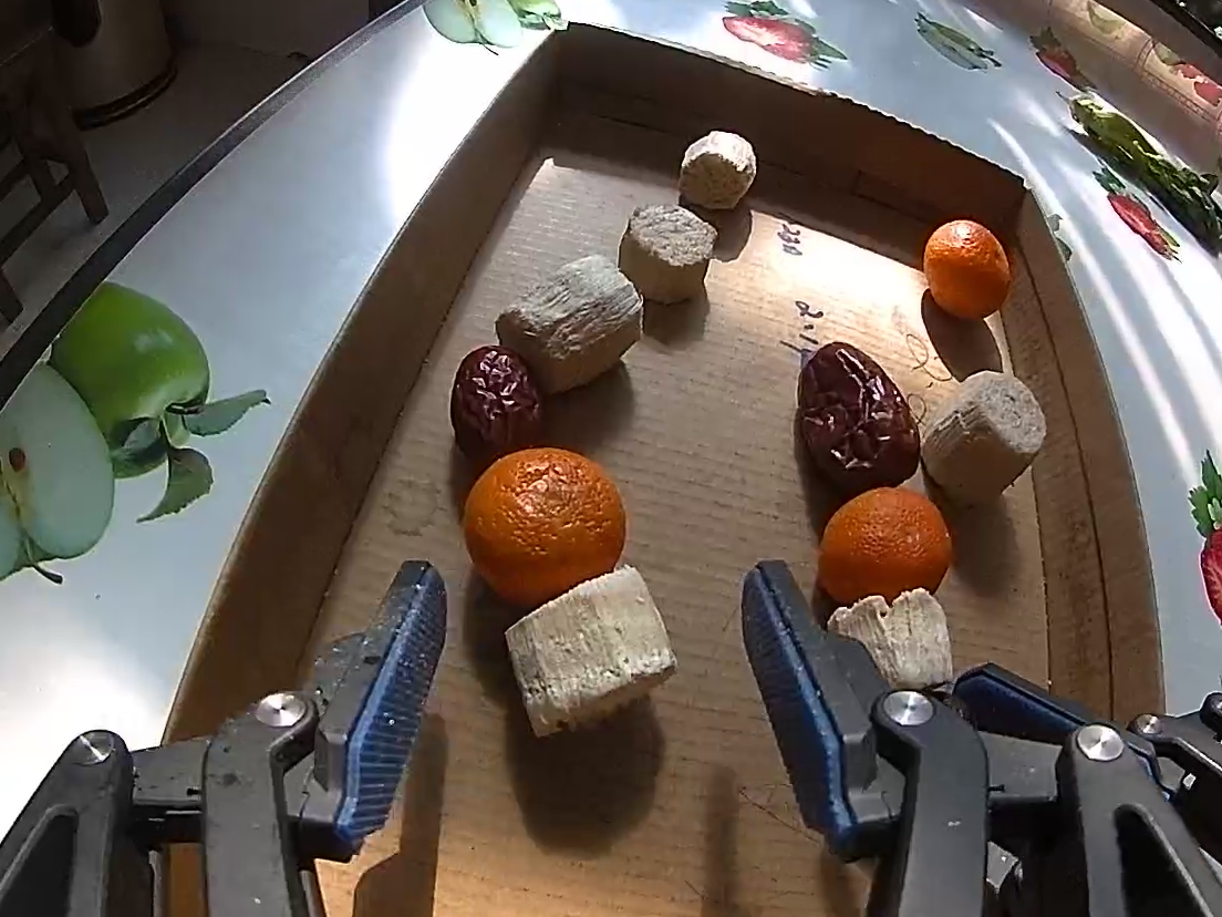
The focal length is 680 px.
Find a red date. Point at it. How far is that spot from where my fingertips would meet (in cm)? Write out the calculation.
Where the fingertips would meet: pixel (594, 574), depth ≈ 13.1 cm
Red date: pixel (496, 401), depth ≈ 15.2 cm
Ahead = object depth - fingertip depth = 15.2 - 13.1 = 2.1 cm
Right of the fingertips ≈ -2.2 cm
Down from the fingertips ≈ -3.4 cm
Total distance = √(ahead² + right² + down²) = √(2.1² + (-2.2)² + (-3.4)²) = 4.6 cm
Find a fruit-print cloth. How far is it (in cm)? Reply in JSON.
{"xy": [1152, 316], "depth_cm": 26.6}
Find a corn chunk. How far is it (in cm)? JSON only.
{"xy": [590, 653], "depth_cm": 11.4}
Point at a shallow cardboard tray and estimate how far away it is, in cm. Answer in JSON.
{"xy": [432, 214], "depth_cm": 16.9}
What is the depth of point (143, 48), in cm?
130.0
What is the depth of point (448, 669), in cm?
13.4
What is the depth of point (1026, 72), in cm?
43.4
